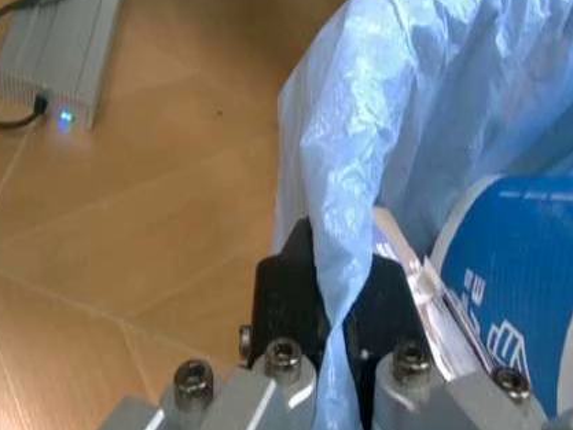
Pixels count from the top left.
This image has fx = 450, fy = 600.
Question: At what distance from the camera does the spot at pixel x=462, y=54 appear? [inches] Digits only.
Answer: 5.5

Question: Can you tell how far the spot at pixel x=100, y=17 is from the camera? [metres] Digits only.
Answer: 0.739

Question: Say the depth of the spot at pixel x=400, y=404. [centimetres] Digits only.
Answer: 8.2

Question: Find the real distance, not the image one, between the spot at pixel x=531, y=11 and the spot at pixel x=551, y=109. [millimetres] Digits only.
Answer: 34

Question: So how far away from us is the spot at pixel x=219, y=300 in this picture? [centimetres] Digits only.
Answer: 67.6

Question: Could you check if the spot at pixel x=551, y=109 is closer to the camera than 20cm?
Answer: Yes.

